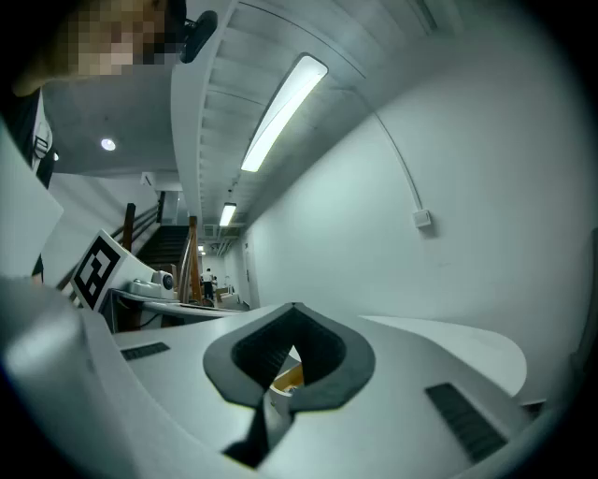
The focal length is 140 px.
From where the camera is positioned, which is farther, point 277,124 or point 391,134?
point 277,124

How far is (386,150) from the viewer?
793 mm

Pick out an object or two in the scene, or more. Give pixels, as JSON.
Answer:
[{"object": "table", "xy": [481, 352]}]

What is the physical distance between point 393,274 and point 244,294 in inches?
177.77

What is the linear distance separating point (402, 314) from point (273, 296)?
2.057 meters

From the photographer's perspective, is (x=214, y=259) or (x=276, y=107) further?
(x=214, y=259)

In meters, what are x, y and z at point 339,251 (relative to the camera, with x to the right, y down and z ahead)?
(0.379, 0.118, 1.197)

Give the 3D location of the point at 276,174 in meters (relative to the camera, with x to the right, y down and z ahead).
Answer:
(-0.310, -0.994, 2.126)

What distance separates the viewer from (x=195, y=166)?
1331 millimetres

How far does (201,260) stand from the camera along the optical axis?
16.694 ft

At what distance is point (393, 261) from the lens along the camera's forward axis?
817 mm

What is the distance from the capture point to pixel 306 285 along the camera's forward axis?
5.248ft

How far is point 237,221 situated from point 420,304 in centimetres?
386.5

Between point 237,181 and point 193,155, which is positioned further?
point 237,181

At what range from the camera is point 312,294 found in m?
1.520

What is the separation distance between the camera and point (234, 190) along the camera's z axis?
2.373m

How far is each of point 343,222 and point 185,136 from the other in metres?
1.611

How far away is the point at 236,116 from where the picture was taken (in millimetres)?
1066
